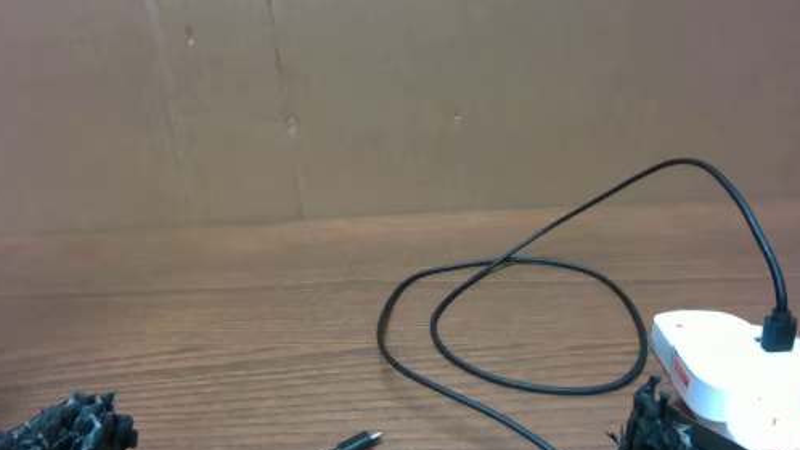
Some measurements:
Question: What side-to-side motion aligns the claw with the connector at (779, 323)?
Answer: right 0.220 m

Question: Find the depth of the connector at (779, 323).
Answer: 0.280 m

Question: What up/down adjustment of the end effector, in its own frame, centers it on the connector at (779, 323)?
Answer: down 0.090 m

